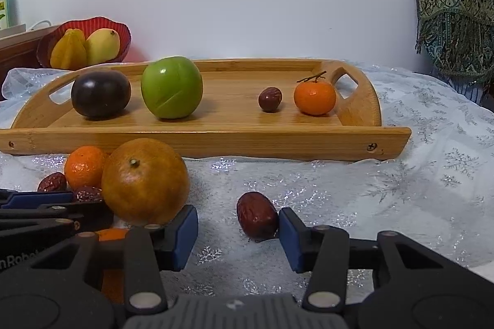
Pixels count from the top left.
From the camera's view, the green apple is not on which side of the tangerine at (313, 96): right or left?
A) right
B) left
A
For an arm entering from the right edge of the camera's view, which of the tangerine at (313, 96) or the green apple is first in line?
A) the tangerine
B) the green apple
A
